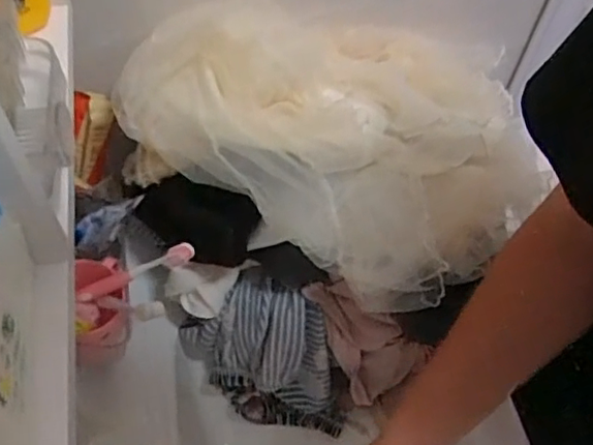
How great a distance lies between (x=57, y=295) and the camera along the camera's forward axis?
31.2 cm

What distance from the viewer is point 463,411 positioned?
491mm

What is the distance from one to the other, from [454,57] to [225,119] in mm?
269

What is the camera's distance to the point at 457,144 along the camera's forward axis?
0.581 m

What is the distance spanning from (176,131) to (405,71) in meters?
0.252

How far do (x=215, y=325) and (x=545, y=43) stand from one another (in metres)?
0.487

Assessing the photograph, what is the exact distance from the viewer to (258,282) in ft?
2.113

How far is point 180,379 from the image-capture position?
72.0 cm

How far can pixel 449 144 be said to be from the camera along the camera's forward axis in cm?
58.2

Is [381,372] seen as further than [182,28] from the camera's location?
Yes

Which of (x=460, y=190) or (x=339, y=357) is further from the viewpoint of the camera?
(x=339, y=357)

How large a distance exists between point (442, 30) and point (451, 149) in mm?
164

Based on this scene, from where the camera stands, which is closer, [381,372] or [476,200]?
[476,200]

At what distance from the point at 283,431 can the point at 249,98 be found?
0.436m

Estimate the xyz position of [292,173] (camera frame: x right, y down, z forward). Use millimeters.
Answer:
(-3, -44, 537)

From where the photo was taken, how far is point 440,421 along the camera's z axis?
0.489m

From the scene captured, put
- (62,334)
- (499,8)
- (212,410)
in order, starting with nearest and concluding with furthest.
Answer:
(62,334), (499,8), (212,410)

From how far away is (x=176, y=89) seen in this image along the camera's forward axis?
0.531 m

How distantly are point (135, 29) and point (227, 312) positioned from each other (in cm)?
30.3

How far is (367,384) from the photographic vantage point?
26.92 inches

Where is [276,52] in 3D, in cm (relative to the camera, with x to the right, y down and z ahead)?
(-1.8, -15.0, 53.0)

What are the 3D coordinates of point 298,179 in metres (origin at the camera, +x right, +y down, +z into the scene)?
(0.001, -0.038, 0.539)

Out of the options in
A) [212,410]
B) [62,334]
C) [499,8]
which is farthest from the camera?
[212,410]
